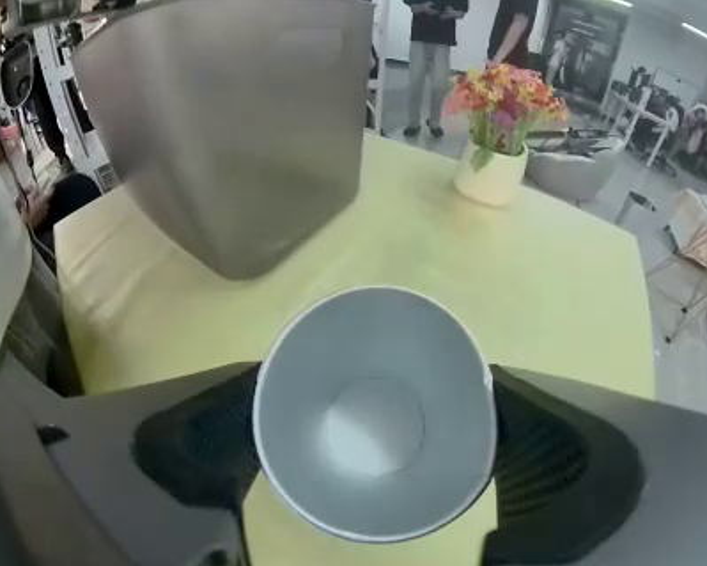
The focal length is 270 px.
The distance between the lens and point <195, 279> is 10.7 inches.
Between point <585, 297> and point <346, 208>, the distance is 12.5 inches.
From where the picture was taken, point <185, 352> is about 8.8 inches away.
